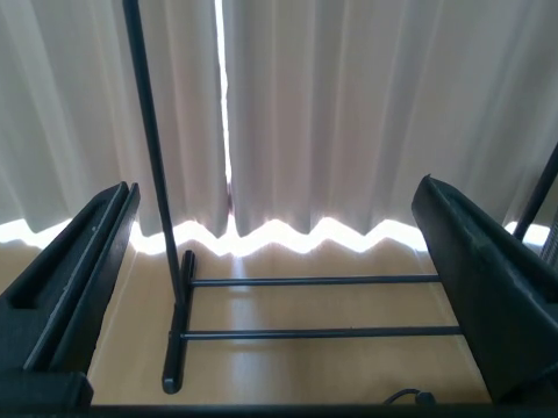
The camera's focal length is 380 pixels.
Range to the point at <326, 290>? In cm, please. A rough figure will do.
102 centimeters
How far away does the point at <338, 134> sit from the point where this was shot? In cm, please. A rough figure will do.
101 centimeters
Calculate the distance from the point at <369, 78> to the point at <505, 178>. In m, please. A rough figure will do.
0.51 meters
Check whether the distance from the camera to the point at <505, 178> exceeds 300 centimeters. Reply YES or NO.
NO
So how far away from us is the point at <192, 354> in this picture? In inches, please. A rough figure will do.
34 inches
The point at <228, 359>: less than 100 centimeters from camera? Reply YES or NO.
YES
